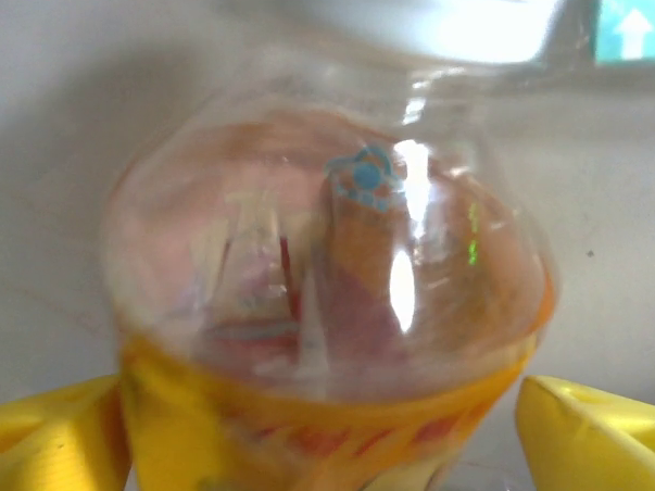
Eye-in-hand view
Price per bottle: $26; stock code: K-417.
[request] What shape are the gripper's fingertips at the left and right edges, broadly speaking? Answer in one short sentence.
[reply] They are blocky and taper towards the object between them.
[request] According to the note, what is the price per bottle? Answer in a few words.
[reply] $26 per bottle
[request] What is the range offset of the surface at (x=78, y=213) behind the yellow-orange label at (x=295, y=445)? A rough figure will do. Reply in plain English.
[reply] The gap is 4 centimetres.
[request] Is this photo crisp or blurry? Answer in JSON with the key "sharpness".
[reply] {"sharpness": "blurry"}
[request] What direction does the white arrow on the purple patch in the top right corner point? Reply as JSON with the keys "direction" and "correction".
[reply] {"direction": "up", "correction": "The patch is teal green, not purple."}
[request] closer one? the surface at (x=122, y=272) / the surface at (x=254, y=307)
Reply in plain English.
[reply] Pretty sure it's the surface at (x=254, y=307).
